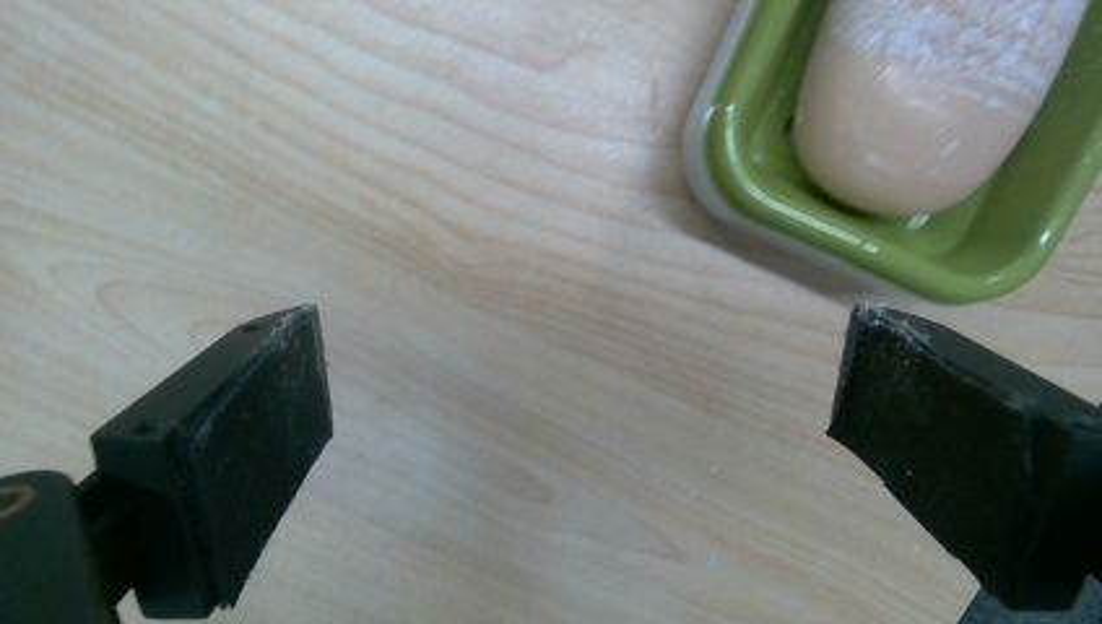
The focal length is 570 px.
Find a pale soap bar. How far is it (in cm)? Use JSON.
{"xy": [936, 100], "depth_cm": 13.2}
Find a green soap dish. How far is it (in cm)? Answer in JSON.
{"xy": [882, 245], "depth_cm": 14.1}
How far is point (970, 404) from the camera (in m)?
0.068
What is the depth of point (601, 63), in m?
0.165
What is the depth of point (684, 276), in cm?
17.5
